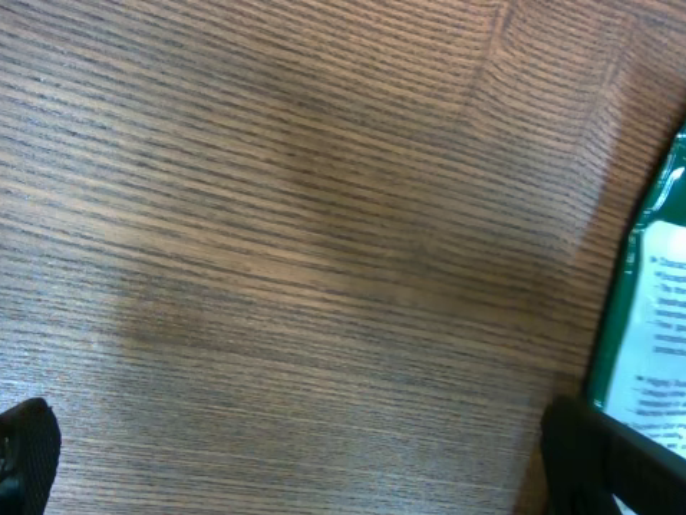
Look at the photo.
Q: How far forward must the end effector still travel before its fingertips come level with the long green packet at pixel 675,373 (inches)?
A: About 1.6 inches, forward only.
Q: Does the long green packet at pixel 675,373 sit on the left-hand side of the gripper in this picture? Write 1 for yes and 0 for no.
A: 0
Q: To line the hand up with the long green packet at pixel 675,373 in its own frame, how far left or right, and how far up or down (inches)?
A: It's 4.5 inches to the right and 0.8 inches down in the gripper's frame.
